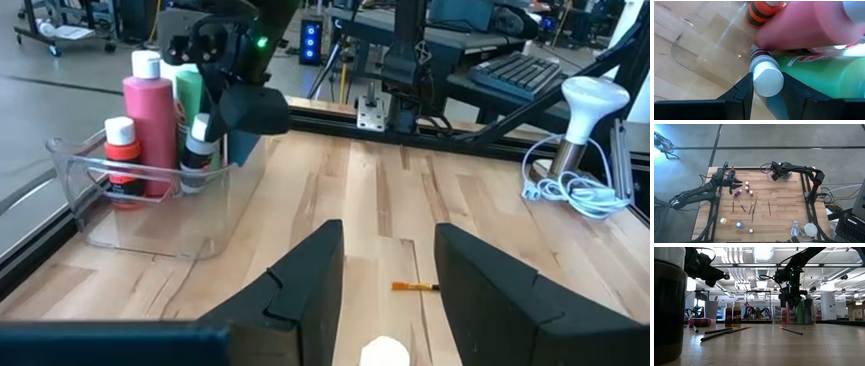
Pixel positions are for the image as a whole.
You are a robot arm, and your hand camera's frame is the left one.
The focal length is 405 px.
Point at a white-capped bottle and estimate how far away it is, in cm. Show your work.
Pixel: (385, 362)
Endpoints: (359, 362), (410, 362)
Apparent span = 410 - 359 = 51 px
Actual span ≈ 2.8 cm
Depth = focal length × actual span / apparent span = 405 × 2.8 / 51 = 22.2 cm
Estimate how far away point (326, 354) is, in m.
0.08
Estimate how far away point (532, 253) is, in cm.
49.5
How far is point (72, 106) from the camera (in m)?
2.64
